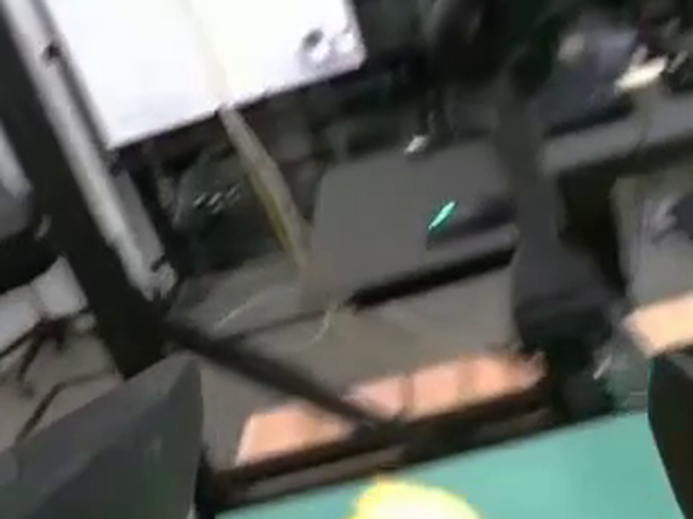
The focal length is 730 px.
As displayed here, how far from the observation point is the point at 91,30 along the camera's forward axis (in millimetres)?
3063

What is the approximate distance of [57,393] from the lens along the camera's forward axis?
324.4 centimetres

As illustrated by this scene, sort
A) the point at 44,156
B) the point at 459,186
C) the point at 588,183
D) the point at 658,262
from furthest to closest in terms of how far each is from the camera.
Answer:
the point at 658,262 > the point at 459,186 > the point at 588,183 > the point at 44,156

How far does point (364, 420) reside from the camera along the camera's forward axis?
26.35 inches

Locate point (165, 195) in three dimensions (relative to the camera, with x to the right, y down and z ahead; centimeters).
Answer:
(-86.5, -31.0, 355.3)

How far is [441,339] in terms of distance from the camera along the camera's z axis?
2.47 meters

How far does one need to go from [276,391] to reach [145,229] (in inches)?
118.56

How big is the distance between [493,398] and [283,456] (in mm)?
220

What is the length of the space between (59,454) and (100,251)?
55.5 cm

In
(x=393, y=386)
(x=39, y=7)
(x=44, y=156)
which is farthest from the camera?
(x=39, y=7)

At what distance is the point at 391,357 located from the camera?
247.5cm

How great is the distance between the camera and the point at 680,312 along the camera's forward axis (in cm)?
76.2

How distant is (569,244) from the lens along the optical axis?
605mm

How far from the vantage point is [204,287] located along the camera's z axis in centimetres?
360.1

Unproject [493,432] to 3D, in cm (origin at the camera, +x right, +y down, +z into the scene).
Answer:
(13.7, 16.0, 67.4)

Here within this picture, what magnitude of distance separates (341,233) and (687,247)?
1855 mm

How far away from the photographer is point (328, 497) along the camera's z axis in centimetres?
66.7

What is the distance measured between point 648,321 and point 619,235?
0.22 meters

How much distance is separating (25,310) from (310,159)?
1.62m

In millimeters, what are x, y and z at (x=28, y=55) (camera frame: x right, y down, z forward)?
(-238, -153, 554)

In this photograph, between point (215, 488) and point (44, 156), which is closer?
point (44, 156)

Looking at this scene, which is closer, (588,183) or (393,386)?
(393,386)

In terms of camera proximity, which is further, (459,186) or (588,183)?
(459,186)
